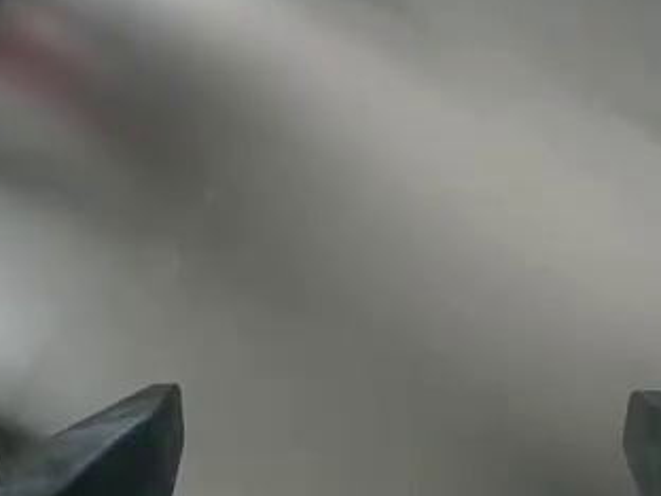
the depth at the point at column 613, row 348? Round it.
0.18 m
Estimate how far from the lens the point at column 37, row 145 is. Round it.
0.34 m
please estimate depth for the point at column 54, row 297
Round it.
0.31 m
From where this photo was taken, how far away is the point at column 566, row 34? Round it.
0.21 m
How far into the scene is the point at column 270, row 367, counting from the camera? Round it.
0.24 m
